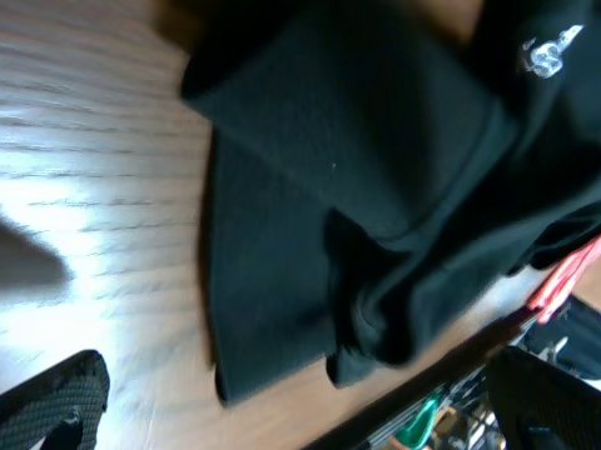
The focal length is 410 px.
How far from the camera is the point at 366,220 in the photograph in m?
0.102

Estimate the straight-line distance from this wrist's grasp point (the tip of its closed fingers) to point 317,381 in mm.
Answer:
169

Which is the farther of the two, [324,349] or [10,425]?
[324,349]

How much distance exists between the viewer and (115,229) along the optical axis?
9.9 centimetres

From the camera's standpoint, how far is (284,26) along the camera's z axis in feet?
0.239

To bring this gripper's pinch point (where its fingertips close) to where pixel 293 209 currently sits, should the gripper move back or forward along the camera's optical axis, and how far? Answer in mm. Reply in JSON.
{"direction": "forward", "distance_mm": 35}

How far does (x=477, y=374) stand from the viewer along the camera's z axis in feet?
1.625

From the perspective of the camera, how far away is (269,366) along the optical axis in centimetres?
16.3

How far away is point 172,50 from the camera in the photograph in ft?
0.272

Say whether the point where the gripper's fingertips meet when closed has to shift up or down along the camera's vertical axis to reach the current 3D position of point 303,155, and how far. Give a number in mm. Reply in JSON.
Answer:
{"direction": "up", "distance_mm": 49}

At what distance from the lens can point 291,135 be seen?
0.269 feet

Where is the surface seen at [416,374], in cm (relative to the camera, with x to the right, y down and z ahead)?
(11.9, 15.4, 41.6)

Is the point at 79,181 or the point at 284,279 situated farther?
the point at 284,279

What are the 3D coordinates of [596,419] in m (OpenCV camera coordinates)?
(0.046, 0.031, 0.063)

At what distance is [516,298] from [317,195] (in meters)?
0.542

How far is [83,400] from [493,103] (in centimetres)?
12.8

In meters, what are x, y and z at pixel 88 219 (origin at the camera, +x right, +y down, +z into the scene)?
(-0.049, -0.001, 0.093)

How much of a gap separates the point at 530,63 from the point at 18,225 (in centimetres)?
14.5

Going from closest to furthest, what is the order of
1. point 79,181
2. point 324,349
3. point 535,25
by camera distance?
point 79,181
point 535,25
point 324,349

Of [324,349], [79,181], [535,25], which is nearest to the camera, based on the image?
[79,181]

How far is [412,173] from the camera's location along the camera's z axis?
9.9 cm

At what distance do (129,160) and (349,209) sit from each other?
0.052m

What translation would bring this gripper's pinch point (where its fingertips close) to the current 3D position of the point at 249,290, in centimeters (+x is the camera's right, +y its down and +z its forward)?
(-1.6, -1.1, 4.4)

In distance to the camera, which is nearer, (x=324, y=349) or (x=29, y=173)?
(x=29, y=173)

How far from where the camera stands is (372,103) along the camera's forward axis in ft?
0.286

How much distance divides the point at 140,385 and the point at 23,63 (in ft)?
0.366

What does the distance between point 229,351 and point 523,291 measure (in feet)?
1.697
